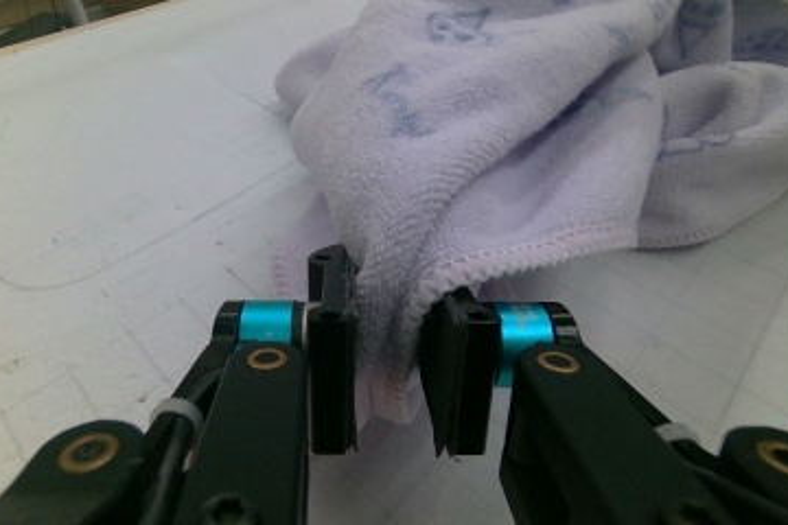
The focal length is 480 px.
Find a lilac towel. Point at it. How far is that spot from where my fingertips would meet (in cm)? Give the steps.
Where the fingertips would meet: pixel (378, 294), depth ~ 11.4 cm
Lilac towel: pixel (508, 92), depth ~ 10.0 cm
Ahead = object depth - fingertip depth = 10.0 - 11.4 = -1.4 cm
Right of the fingertips ~ 2.7 cm
Down from the fingertips ~ -4.3 cm
Distance = sqrt(ahead**2 + right**2 + down**2) = sqrt((-1.4)**2 + 2.7**2 + (-4.3)**2) = 5.3 cm
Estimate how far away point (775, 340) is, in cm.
15.0
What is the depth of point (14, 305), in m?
0.16
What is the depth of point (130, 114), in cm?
25.2
